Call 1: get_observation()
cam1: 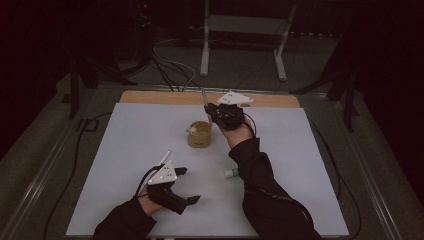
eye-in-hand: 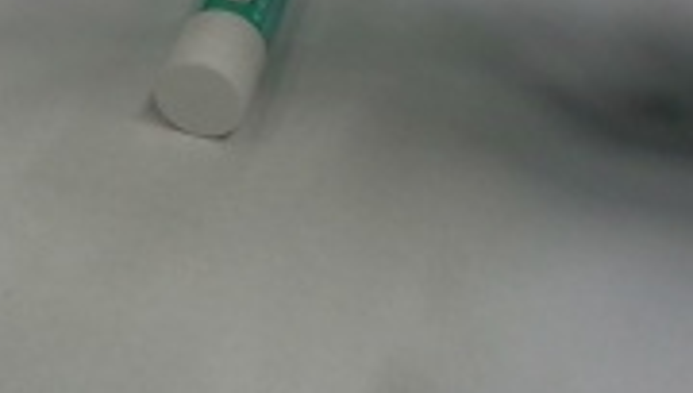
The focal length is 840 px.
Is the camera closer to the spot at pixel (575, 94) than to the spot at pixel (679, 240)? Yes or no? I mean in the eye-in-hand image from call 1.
no

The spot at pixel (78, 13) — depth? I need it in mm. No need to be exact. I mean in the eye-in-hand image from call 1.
261

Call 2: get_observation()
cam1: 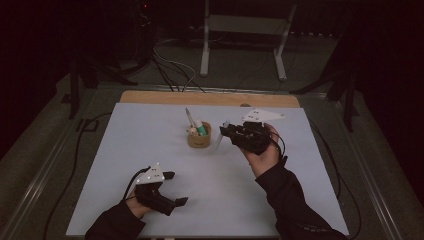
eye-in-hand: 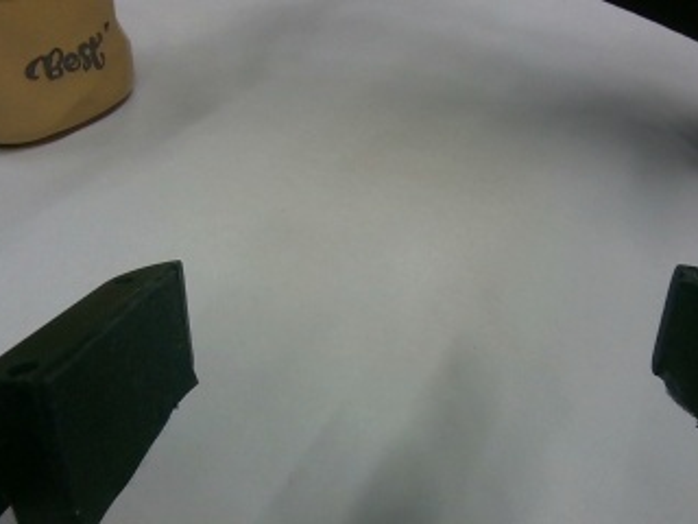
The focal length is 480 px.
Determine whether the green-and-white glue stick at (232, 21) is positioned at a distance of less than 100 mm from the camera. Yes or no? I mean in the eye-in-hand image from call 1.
no

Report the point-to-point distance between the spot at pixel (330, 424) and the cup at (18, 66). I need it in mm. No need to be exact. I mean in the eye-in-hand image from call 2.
171

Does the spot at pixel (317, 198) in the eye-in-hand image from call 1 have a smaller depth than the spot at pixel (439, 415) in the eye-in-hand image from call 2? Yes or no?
no

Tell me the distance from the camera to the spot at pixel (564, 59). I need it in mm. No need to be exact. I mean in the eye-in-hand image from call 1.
295

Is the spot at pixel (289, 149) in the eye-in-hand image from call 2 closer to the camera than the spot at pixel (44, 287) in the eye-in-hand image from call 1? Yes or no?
no

